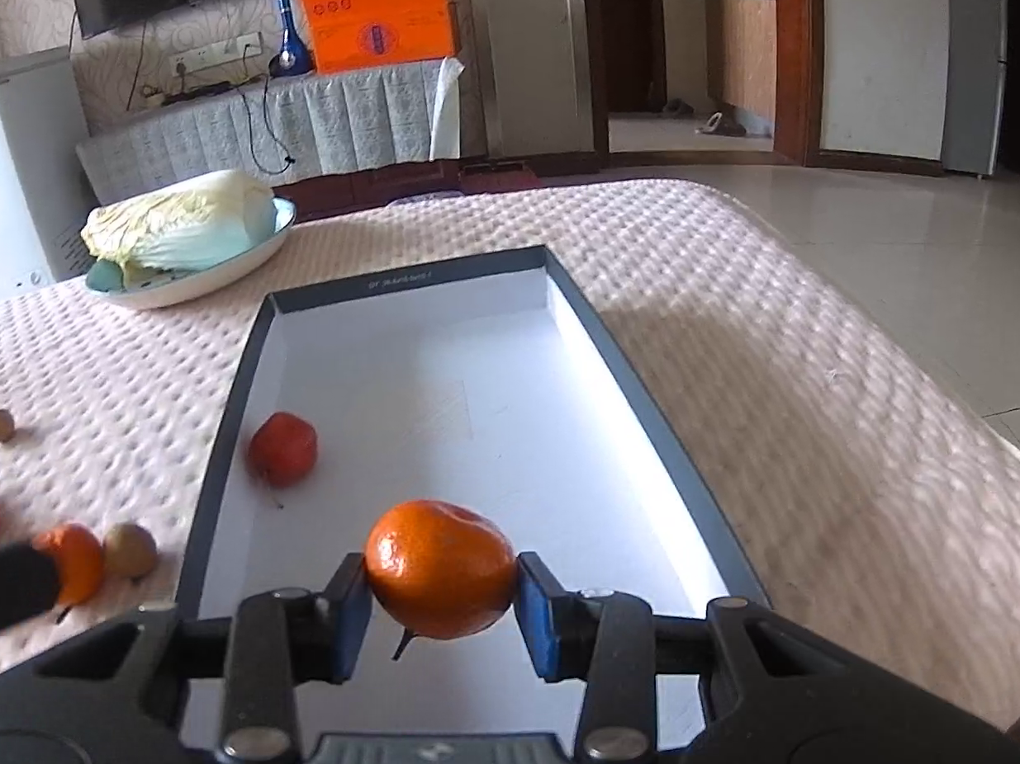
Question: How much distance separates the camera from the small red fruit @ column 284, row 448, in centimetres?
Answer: Roughly 26 centimetres.

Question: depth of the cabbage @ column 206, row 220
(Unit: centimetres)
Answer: Roughly 46 centimetres.

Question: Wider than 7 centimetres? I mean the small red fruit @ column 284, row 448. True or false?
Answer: False.

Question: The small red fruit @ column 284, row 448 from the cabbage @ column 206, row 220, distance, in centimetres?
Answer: Roughly 29 centimetres.

